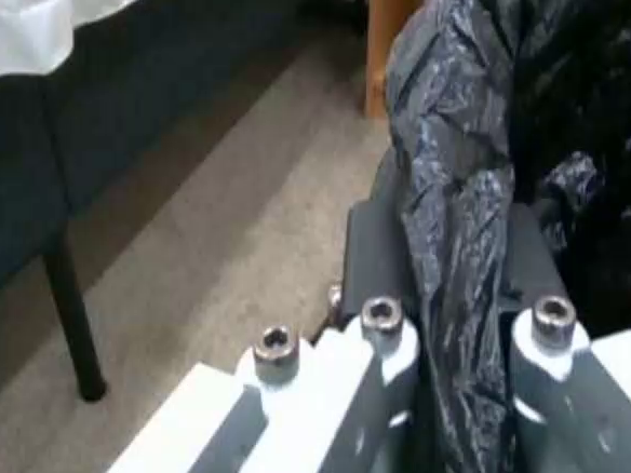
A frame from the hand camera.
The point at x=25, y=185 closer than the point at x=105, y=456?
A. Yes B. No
A
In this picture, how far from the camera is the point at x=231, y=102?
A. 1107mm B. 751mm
A
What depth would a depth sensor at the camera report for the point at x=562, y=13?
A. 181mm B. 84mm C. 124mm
C
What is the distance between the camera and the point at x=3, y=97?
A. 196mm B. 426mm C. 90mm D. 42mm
B
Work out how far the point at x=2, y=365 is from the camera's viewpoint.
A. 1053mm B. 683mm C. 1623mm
B
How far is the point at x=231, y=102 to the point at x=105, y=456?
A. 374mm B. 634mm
B
